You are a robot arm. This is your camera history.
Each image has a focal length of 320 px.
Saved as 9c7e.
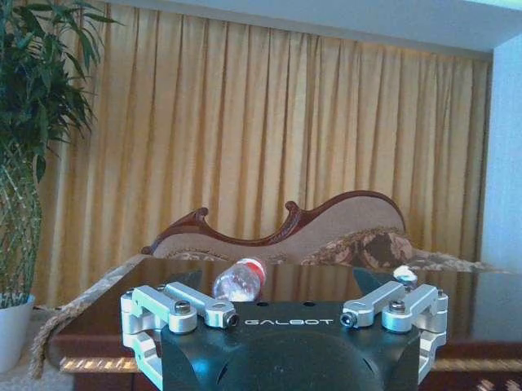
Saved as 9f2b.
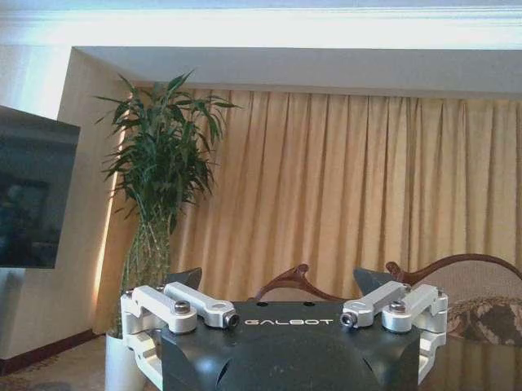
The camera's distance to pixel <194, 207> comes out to 2.82 m.
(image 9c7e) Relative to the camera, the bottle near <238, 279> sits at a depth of 0.47 m.
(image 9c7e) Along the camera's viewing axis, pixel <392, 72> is 2.75 m out.
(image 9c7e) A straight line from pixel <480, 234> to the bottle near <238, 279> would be 3.07 m long.
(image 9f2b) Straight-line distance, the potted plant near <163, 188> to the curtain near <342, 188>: 1.43 m.
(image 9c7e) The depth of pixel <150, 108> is 2.43 m.
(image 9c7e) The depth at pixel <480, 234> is 2.82 m.
